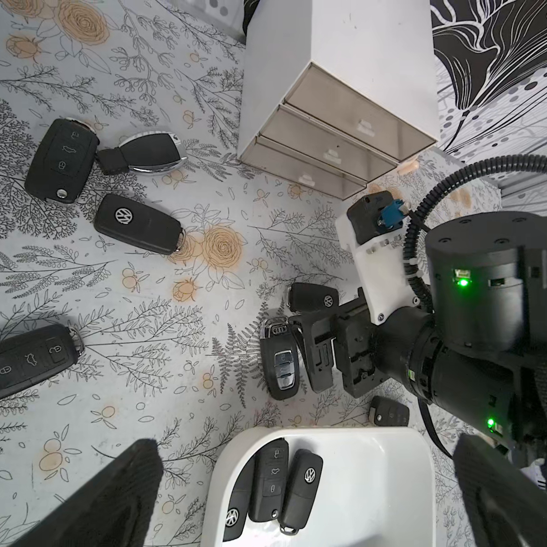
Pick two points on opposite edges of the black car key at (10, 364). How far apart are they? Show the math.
Actual size ≈ 3.3 cm
Opposite edges: (1, 340), (21, 389)
Size in the image = √((21 − 1)² + (389 − 340)²) = 53 px
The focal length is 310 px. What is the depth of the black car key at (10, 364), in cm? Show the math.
Distance = focal length × actual size / size in the image = 310 × 3.3 / 53 = 19.3 cm
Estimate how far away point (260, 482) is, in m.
0.28
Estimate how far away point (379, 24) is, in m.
0.28
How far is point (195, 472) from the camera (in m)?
0.27
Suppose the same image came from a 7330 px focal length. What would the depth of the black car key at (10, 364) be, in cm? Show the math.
Distance = focal length × actual size / size in the image = 7330 × 3.3 / 53 = 456.4 cm
